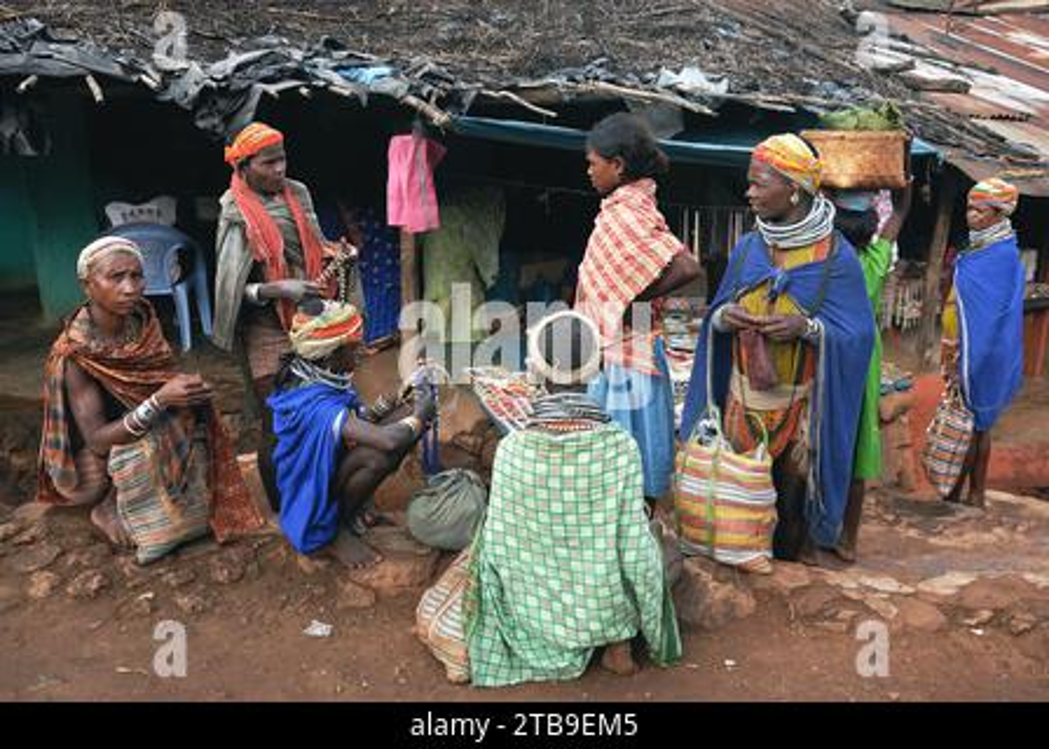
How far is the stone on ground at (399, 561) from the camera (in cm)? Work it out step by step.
Edge pixels: (365, 539), (430, 579)
Real size ≈ 30.8 cm
Size in the image = sqrt((430 - 365)^2 + (579 - 539)^2) = 76 px
Focal length ≈ 880 px
Depth = focal length * real size / size in the image = 880 * 30.8 / 76 = 356.6 cm
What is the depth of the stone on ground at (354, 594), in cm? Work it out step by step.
Edge pixels: (337, 595), (376, 595)
Real size ≈ 15.3 cm
Size in the image = 376 - 337 = 39 px
Depth = focal length * real size / size in the image = 880 * 15.3 / 39 = 345.2 cm
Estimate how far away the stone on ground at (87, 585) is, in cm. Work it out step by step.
Edge pixels: (67, 595), (107, 574)
Real size ≈ 17.8 cm
Size in the image = sqrt((107 - 67)^2 + (595 - 574)^2) = 45 px
Depth = focal length * real size / size in the image = 880 * 17.8 / 45 = 348.1 cm
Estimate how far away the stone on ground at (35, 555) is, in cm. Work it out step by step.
Edge pixels: (13, 564), (62, 548)
Real size ≈ 21.8 cm
Size in the image = sqrt((62 - 13)^2 + (564 - 548)^2) = 52 px
Depth = focal length * real size / size in the image = 880 * 21.8 / 52 = 368.9 cm
